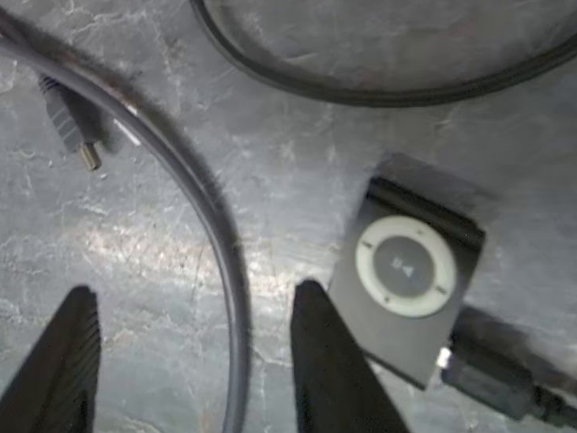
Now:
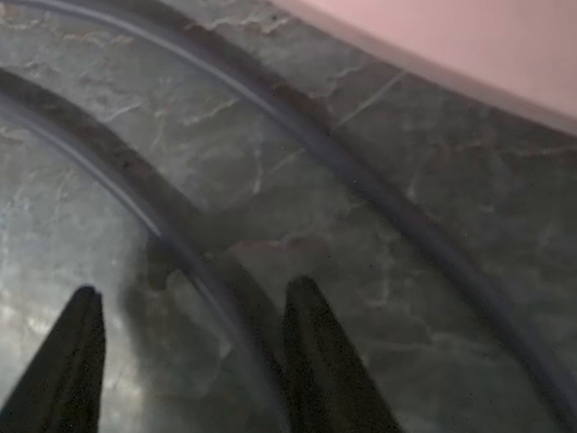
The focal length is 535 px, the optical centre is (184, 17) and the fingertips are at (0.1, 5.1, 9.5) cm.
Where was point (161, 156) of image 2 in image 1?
out of view
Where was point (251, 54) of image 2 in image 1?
out of view
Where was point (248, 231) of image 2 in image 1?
[12, 0]
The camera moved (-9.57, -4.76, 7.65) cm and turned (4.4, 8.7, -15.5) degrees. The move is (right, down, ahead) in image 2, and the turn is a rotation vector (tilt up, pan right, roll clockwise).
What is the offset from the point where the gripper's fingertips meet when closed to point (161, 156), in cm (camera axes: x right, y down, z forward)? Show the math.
Match in image 1: out of view, so can't triangulate
Depth by eye ≈ 10.2 cm
Right of the camera ≈ -0.4 cm
Down from the camera ≈ 2.5 cm
From the fingertips = (right, down, depth) − fingertips = (-0.4, 2.5, 10.2) − (0.1, 5.1, 9.5) = (-0.5, -2.6, 0.7) cm
If I closed now, would that point be between the fingertips? no
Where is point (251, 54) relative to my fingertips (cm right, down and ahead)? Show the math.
Match in image 1: out of view, so can't triangulate
Depth by eye ≈ 10.1 cm
Right of the camera = (x − centre x) × depth / focal length = (251 − 184) × 10.1 / 535 = 1.3 cm
Down from the camera = (y − centre y) × depth / focal length = (54 − 17) × 10.1 / 535 = 0.7 cm
From the fingertips = (right, down, depth) − fingertips = (1.3, 0.7, 10.1) − (0.1, 5.1, 9.5) = (1.2, -4.4, 0.6) cm
If I closed now, would that point be between the fingertips? no
